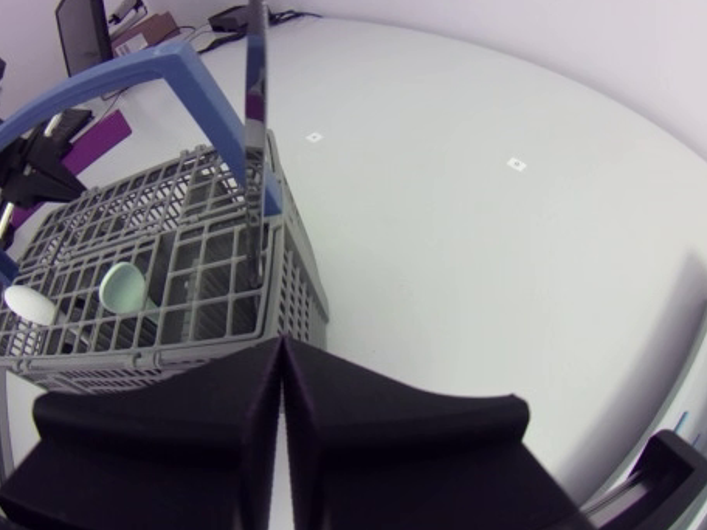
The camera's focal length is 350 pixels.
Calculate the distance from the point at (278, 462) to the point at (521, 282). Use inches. approximately 8.5 in
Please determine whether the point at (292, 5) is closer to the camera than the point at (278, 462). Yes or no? no
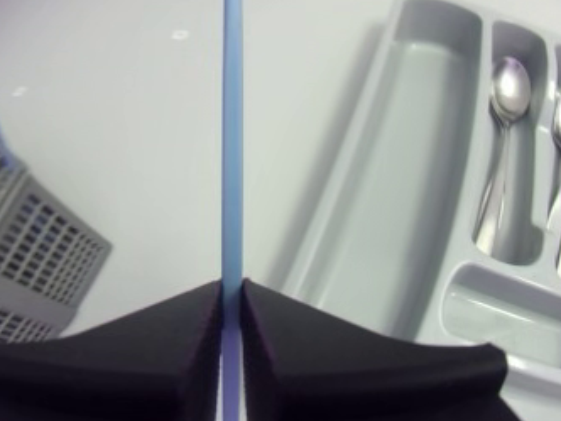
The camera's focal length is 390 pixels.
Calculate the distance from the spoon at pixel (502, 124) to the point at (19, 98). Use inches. approximately 21.6 in
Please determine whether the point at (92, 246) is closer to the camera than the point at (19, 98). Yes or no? yes
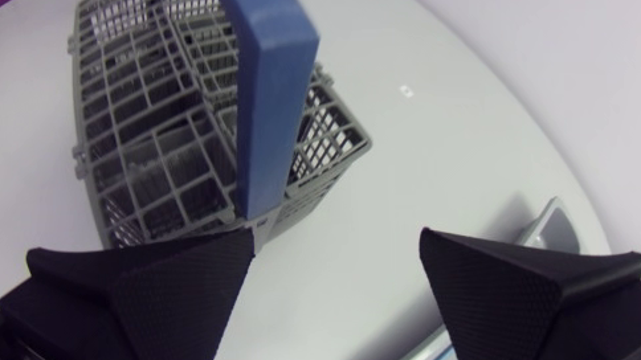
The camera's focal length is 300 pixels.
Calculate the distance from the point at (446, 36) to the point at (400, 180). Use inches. approximately 14.7 in
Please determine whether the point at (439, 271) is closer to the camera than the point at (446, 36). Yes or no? yes
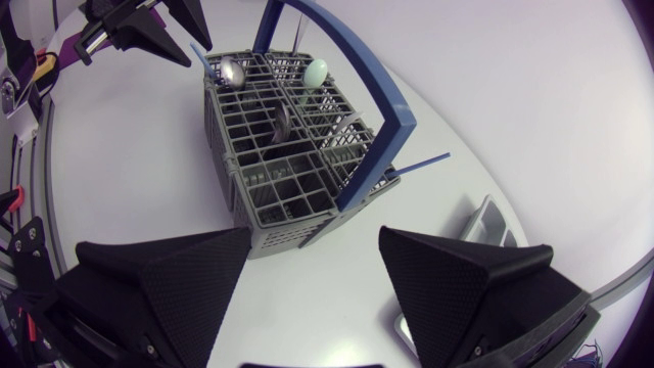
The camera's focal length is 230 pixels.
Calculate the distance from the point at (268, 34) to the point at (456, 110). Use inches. approximately 23.6 in
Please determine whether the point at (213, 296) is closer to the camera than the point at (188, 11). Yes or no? yes
